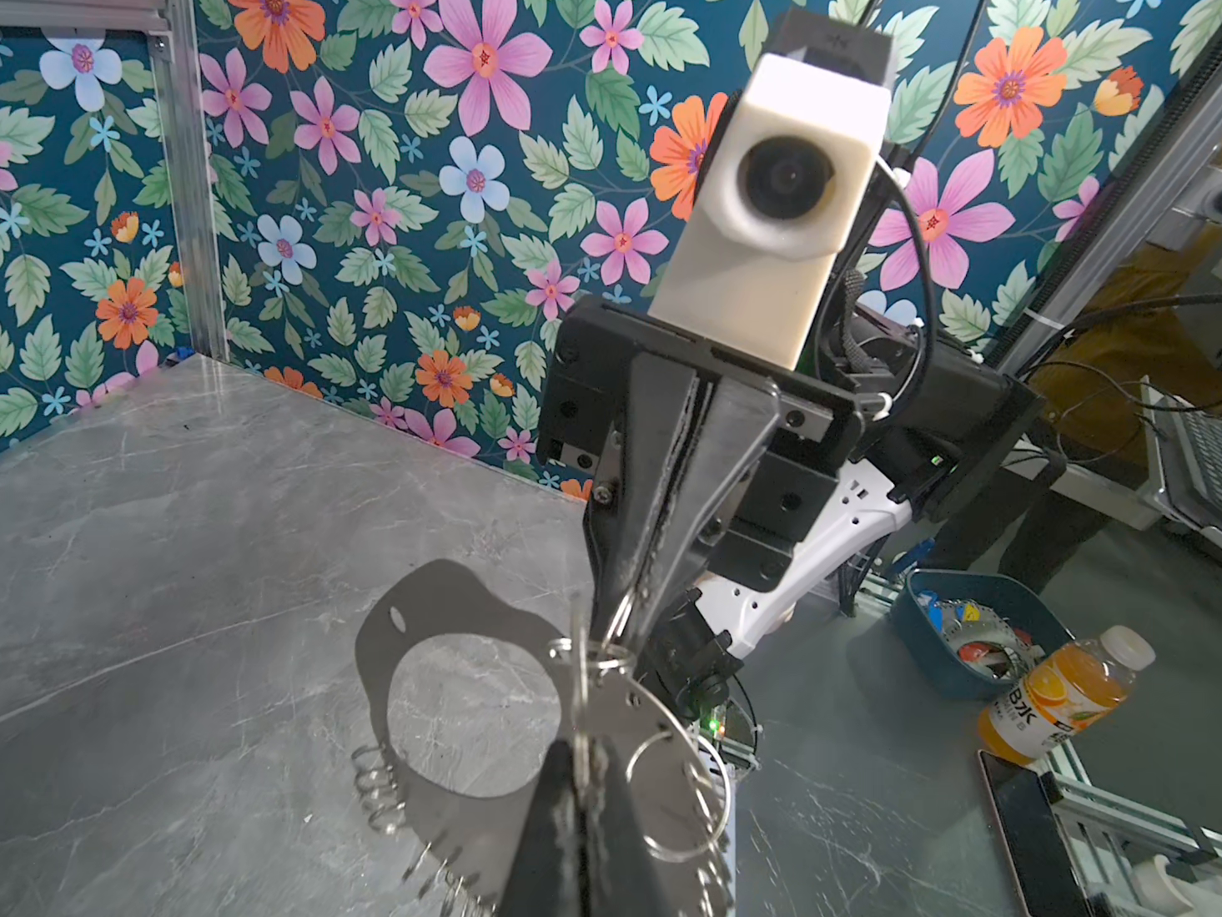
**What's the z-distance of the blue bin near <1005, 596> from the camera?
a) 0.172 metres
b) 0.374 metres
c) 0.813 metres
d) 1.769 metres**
c)

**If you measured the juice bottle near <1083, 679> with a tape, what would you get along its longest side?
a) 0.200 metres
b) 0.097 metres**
a)

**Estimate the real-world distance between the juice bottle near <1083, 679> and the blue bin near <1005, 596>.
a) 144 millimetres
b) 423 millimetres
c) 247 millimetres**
c)

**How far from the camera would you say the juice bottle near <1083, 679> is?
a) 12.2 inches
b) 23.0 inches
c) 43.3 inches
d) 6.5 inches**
b)

